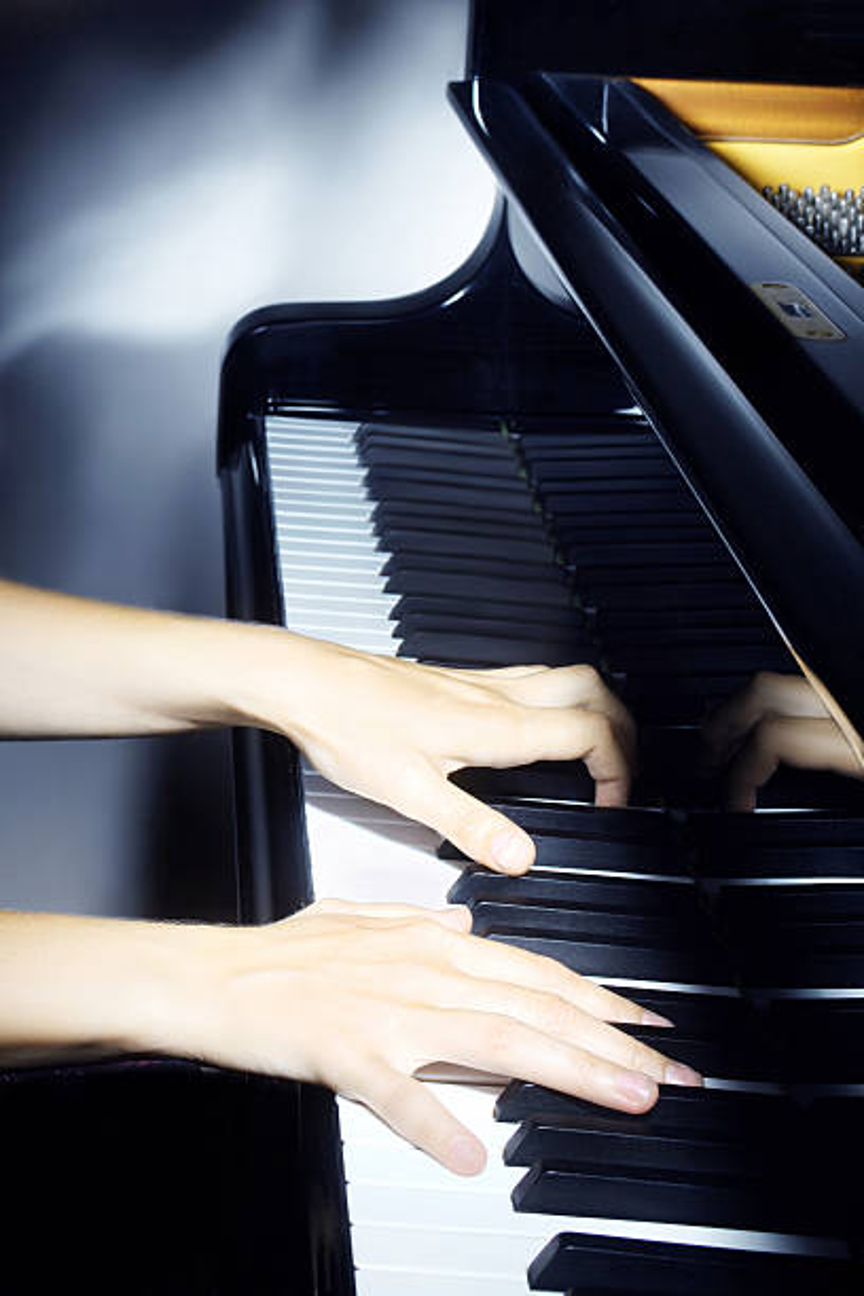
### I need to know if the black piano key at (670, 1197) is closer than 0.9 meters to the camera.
Yep

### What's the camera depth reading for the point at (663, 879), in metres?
0.737 meters

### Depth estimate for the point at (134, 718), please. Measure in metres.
0.883 meters

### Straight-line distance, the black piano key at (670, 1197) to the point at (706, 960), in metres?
0.101 meters

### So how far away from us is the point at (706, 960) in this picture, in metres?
0.703 meters

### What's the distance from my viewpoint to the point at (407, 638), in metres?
0.917 meters

